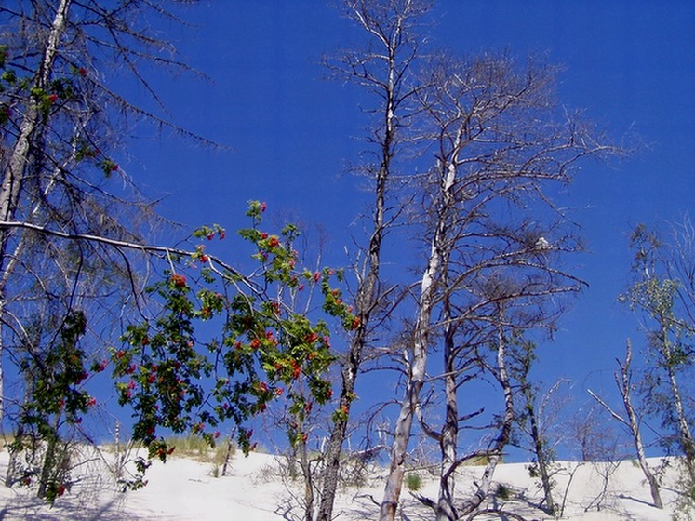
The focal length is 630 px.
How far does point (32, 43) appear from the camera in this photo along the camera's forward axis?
5067mm

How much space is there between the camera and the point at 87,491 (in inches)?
429

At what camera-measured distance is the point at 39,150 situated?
462 centimetres

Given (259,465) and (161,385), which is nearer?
(161,385)

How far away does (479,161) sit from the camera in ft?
25.2

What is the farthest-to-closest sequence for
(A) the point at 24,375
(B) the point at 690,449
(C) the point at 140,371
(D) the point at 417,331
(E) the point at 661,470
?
1. (E) the point at 661,470
2. (B) the point at 690,449
3. (D) the point at 417,331
4. (A) the point at 24,375
5. (C) the point at 140,371

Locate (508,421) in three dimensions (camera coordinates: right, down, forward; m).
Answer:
(2.12, 2.13, 8.28)

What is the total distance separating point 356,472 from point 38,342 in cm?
492

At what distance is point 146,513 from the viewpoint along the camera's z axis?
1397cm

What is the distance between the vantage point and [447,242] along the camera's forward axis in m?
7.43

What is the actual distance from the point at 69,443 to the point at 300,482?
1171 cm

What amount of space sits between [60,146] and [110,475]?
13.6 feet

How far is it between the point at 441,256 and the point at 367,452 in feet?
8.82

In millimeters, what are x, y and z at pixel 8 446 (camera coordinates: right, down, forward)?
(-2603, 1427, 4824)

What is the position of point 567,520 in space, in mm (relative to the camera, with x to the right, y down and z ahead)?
(6409, 7588, 18312)

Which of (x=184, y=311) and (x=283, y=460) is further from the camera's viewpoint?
(x=283, y=460)

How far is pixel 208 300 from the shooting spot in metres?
3.90

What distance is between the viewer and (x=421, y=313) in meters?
7.17

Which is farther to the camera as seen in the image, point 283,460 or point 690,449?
point 283,460

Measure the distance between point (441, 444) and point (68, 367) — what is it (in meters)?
5.08

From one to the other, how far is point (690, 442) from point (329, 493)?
11.2 m

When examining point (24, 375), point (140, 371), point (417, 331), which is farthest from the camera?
point (417, 331)

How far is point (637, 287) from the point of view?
17.6 metres
